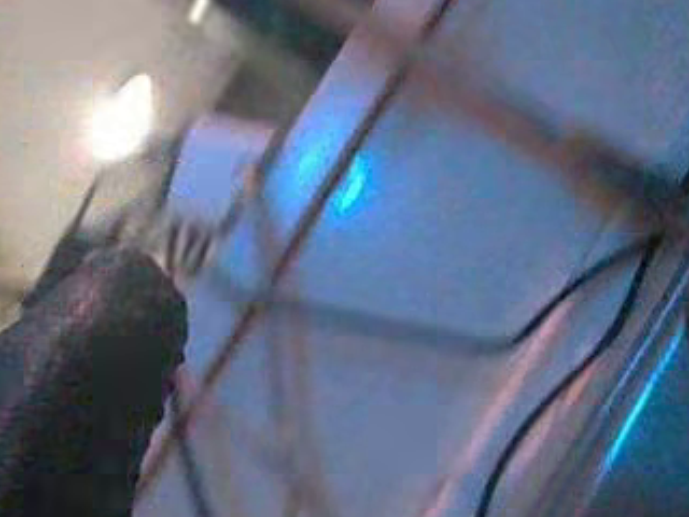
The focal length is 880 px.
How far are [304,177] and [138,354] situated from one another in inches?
18.14

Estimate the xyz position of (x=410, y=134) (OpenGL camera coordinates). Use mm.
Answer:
(41, 77, -541)

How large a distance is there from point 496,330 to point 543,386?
0.048m

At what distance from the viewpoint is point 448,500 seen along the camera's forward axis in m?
0.532

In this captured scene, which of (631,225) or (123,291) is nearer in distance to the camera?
(123,291)

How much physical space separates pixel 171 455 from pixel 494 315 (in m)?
0.218

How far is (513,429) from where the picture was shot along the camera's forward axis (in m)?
0.518

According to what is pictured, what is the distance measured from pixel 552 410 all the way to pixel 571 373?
0.93 inches

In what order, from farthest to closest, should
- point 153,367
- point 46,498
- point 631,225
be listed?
point 631,225, point 153,367, point 46,498

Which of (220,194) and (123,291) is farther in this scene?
(220,194)

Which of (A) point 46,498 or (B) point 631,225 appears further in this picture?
(B) point 631,225

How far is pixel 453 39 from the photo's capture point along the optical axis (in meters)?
0.541

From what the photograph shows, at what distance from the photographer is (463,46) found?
54.1 cm

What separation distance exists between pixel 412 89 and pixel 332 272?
0.408 feet

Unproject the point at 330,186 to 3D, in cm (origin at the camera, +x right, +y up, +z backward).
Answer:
(-0.8, 4.5, -54.6)

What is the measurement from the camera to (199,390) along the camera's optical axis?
549 millimetres

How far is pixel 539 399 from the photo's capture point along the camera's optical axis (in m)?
0.509

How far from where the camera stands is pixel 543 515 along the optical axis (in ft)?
1.493

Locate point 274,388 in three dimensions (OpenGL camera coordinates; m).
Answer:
(-0.043, -0.081, -0.547)

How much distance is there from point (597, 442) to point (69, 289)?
0.404 m

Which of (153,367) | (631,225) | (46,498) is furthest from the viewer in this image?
(631,225)

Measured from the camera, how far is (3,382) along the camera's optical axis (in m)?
0.076

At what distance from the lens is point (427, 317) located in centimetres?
54.5
